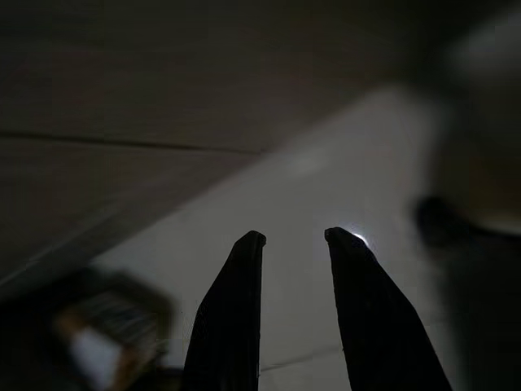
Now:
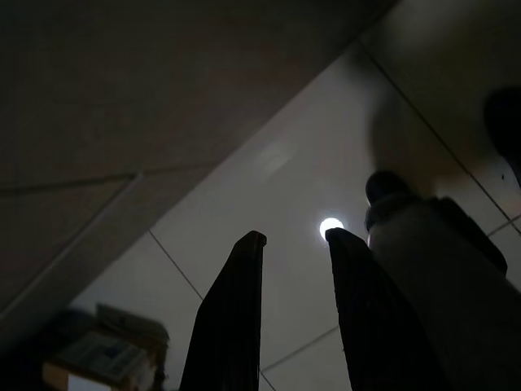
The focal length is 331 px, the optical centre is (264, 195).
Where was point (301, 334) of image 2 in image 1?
[311, 341]
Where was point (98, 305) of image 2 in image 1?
[116, 270]
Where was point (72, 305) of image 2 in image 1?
[91, 263]
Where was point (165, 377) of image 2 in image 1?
[168, 352]
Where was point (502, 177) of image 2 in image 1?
out of view
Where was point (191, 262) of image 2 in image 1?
[217, 246]
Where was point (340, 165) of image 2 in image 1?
[388, 182]
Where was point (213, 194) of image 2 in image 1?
[253, 184]
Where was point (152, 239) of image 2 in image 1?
[184, 216]
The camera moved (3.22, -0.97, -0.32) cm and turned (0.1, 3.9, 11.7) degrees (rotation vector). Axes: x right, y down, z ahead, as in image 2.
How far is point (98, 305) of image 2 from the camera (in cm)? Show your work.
Same point in image 1: (116, 270)
Lens distortion: small
Without the rotation = (116, 270) rotated by (-0.1, -3.9, -11.7) degrees = (107, 305)
Disparity in x = 107 - 98 = 9 px, too small to triangulate
Depth ≈ 84.2 cm
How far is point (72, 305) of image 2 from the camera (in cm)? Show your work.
Same point in image 1: (91, 263)
Lens distortion: small
Without the rotation = (91, 263) rotated by (-0.1, -3.9, -11.7) degrees = (80, 303)
Disparity in x = 80 - 72 = 8 px, too small to triangulate
Depth ≈ 86.0 cm
